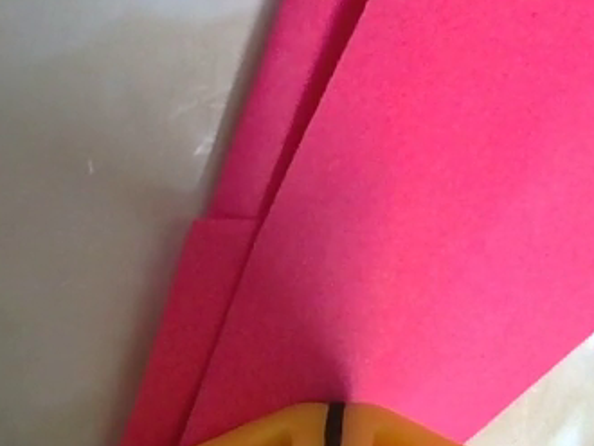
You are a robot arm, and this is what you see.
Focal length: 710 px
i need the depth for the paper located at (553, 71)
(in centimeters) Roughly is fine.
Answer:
approximately 9 cm
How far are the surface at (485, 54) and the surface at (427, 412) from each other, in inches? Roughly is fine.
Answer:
approximately 2 in
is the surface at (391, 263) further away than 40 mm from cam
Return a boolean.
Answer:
true
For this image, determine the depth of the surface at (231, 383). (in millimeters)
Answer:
approximately 83 mm
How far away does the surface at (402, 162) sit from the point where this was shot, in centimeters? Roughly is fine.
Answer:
approximately 8 cm
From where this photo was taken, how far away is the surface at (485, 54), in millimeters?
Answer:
approximately 81 mm
